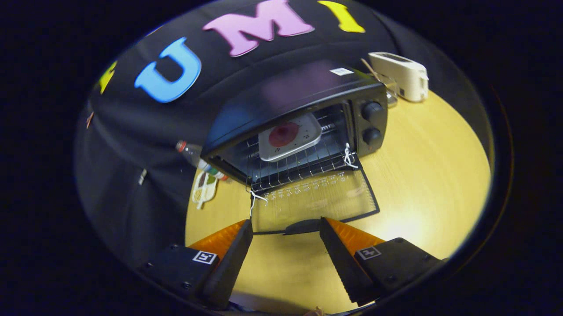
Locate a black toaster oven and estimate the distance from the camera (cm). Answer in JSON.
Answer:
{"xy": [303, 94], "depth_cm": 19.6}

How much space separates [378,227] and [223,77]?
2.344 feet

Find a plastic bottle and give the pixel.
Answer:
(197, 160)

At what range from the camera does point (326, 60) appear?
0.260 metres

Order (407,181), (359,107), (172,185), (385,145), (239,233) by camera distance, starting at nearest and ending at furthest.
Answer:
(239,233) < (359,107) < (407,181) < (385,145) < (172,185)

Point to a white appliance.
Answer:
(403, 74)

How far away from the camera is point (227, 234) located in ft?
0.354

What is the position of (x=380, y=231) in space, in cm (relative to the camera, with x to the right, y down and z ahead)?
(18.8, 15.3, 20.8)

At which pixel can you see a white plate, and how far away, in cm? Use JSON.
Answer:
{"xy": [290, 137], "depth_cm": 30.7}

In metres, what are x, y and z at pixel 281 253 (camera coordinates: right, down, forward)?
(-0.009, 0.231, 0.262)

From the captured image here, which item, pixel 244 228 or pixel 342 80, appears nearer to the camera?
pixel 244 228

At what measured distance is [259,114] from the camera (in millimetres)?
216

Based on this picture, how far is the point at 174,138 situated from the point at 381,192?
874 millimetres

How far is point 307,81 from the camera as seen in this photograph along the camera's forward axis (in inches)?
8.51

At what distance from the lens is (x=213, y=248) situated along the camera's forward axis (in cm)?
8.1

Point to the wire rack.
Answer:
[303,164]

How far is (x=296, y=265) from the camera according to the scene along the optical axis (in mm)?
237

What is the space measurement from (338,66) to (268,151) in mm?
263

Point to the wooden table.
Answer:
[422,184]

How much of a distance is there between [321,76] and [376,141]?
17.0 centimetres

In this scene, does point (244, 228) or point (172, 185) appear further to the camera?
point (172, 185)

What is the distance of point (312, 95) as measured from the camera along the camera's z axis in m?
0.186

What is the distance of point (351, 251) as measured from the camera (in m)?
0.073
